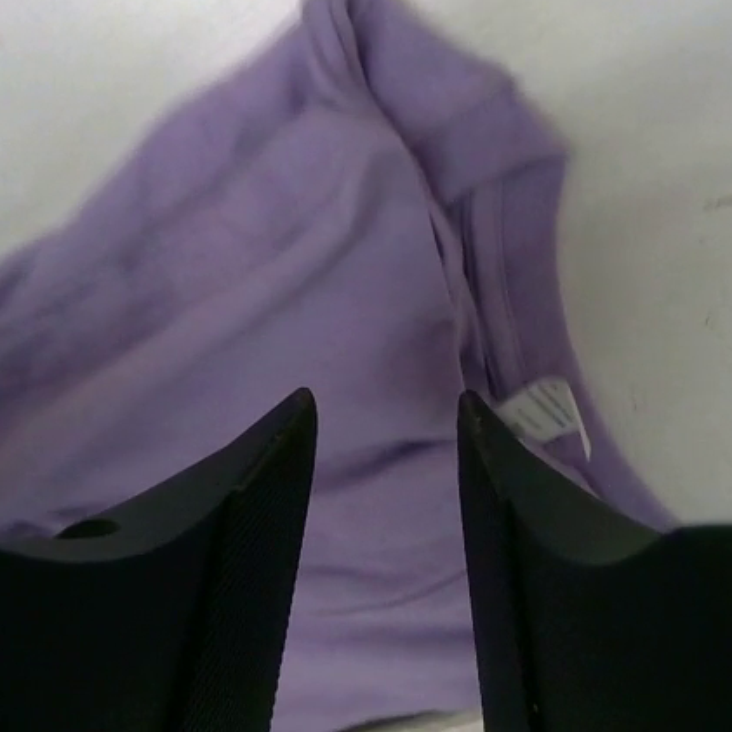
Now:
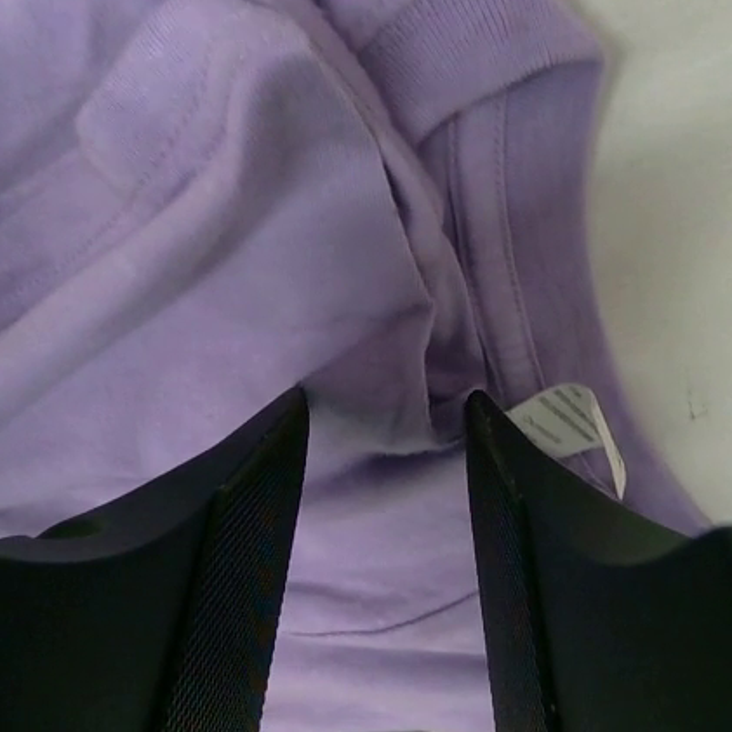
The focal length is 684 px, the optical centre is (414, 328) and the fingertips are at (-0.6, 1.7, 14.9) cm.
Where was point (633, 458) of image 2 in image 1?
[595, 439]
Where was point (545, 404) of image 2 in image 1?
[530, 396]
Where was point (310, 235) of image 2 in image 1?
[375, 270]
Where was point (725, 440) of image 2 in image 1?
[659, 425]
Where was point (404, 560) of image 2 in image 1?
[416, 540]
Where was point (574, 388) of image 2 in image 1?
[552, 381]
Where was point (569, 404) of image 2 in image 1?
[547, 396]
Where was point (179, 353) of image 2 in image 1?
[266, 362]
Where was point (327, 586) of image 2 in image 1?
[351, 568]
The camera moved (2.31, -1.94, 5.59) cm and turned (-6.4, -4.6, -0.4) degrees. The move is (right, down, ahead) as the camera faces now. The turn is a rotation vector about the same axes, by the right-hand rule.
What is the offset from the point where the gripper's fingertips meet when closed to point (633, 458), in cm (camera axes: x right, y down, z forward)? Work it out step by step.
Same point in image 1: (595, 439)
Lens distortion: small
Corrected for the turn = (595, 439) rotated by (6.4, 4.6, 0.4) degrees = (652, 365)
Disparity in y = 365 - 458 = -93 px
Pixels from centre = 365 - 328 = 37 px
Depth = (focal length · move down - pixels from centre · move ahead) / disparity = (684 · (-1.94) - 37 · 5.59) / (-93) = (-1326.96 - 206.83) / (-93) = -1533.79 / (-93) = 16.5 cm
Right of the camera = (x - centre x) · depth / focal length = (633 - 414) · 16.5 / 684 = 5.3 cm
Down from the camera = (y - centre y) · depth / focal length = (458 - 328) · 16.5 / 684 = 3.1 cm
From the fingertips = (right, down, depth) - fingertips = (5.3, 3.1, 16.5) - (-0.6, 1.7, 14.9) = (5.9, 1.4, 1.6) cm
Is that point where the fingertips would close? no
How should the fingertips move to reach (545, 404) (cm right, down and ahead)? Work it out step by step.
Same point in image 1: (530, 396)
Lens distortion: small
Corrected for the turn = (530, 396) rotated by (6.4, 4.6, 0.4) degrees = (587, 321)
Disparity in y = 321 - 404 = -83 px
Pixels from centre = 321 - 328 = -7 px
Depth = (focal length · move down - pixels from centre · move ahead) / disparity = (684 · (-1.94) - (-7) · 5.59) / (-83) = (-1326.96 - (-39.13)) / (-83) = -1287.83 / (-83) = 15.5 cm
Right of the camera = (x - centre x) · depth / focal length = (545 - 414) · 15.5 / 684 = 3.0 cm
Down from the camera = (y - centre y) · depth / focal length = (404 - 328) · 15.5 / 684 = 1.7 cm
From the fingertips = (right, down, depth) - fingertips = (3.0, 1.7, 15.5) - (-0.6, 1.7, 14.9) = (3.6, 0.0, 0.6) cm
Is that point where the fingertips would close? maybe
